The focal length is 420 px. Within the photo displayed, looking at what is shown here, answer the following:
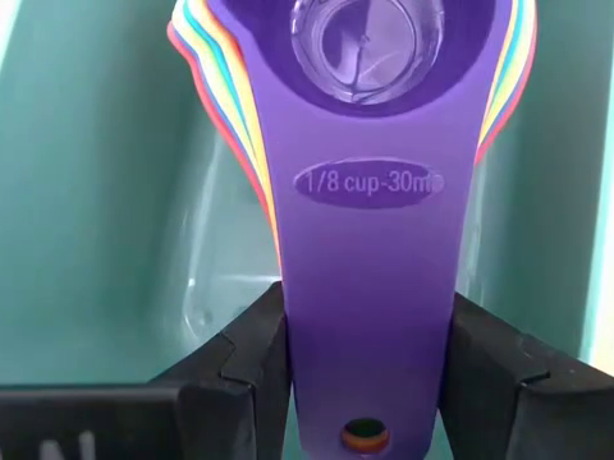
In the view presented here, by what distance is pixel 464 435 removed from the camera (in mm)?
76

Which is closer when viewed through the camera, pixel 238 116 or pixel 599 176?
pixel 238 116

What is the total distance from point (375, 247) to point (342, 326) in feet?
0.06

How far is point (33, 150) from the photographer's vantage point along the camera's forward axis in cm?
10.1

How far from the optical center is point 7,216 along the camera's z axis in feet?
0.32

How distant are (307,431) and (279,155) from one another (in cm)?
6.3

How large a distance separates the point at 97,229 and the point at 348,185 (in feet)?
0.29

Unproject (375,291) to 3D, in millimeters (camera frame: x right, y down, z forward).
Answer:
(13, 12, 77)

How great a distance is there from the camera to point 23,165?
99 millimetres

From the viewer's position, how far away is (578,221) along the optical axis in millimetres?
106

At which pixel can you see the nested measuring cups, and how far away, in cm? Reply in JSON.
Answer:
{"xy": [224, 88], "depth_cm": 7.4}

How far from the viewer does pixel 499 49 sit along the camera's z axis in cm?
6.0

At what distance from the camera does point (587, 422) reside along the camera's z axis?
45 millimetres

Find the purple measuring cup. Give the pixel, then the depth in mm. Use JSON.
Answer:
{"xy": [366, 192], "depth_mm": 69}

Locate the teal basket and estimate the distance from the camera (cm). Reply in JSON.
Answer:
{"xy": [63, 256], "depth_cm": 11.4}

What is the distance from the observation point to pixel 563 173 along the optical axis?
11.6cm

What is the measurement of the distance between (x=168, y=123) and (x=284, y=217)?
0.10 meters

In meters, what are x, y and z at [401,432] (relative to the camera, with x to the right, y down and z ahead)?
(0.021, 0.045, 0.091)

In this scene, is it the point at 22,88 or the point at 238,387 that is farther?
the point at 22,88

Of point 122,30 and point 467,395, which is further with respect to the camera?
point 122,30
